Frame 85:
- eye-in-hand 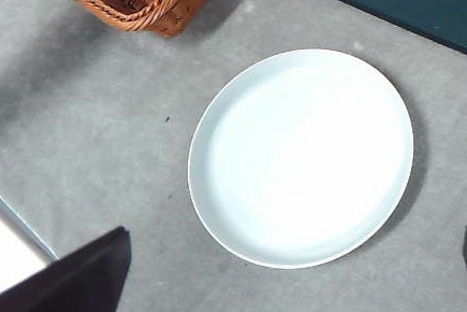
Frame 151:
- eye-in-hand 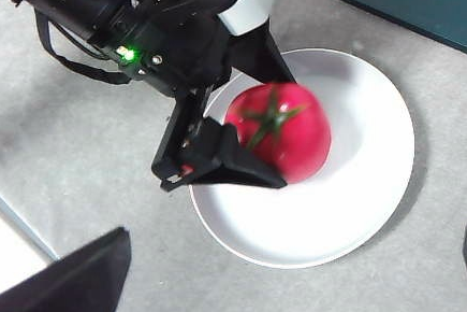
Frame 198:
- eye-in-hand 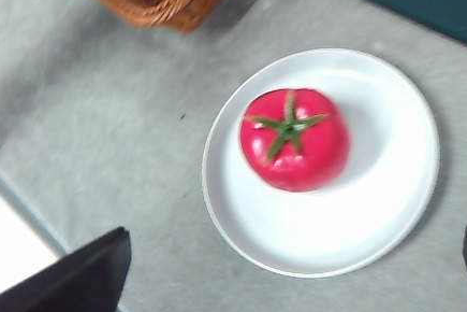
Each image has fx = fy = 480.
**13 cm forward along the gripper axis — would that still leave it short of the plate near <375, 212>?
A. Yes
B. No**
A

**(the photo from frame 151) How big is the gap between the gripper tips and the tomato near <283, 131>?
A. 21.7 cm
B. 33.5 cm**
A

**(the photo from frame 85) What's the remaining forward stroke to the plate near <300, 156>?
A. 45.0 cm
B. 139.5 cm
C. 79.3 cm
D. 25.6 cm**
D

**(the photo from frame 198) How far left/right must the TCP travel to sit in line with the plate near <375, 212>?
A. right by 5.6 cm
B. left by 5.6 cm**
A

